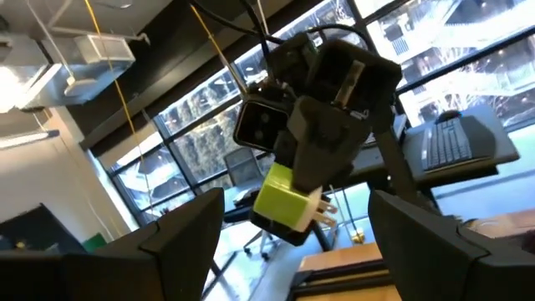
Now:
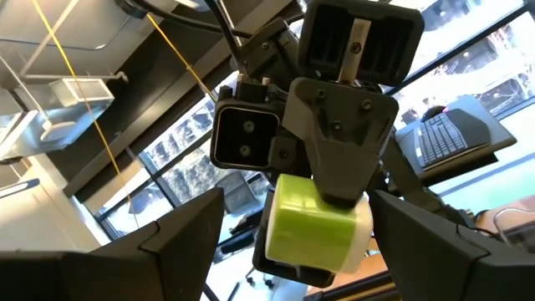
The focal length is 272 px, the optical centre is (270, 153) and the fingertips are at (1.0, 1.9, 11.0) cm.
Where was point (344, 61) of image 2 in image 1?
[341, 89]
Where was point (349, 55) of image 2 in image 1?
[345, 85]
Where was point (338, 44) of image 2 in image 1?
[340, 74]
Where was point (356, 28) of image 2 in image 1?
[353, 67]
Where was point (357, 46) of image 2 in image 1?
[351, 80]
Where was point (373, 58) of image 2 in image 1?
[362, 90]
